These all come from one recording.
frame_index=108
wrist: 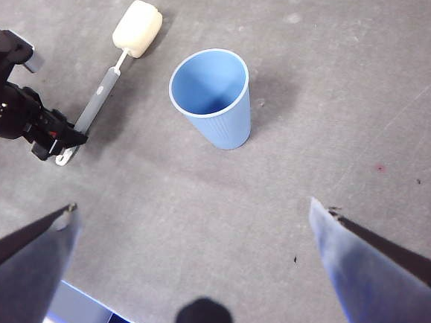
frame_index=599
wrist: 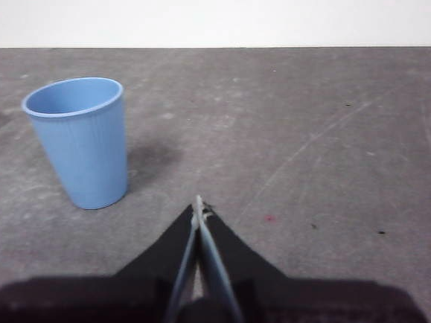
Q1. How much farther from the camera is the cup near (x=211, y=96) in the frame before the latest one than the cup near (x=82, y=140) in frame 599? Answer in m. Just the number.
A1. 0.151

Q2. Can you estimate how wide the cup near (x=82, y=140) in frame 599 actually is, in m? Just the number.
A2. 0.069

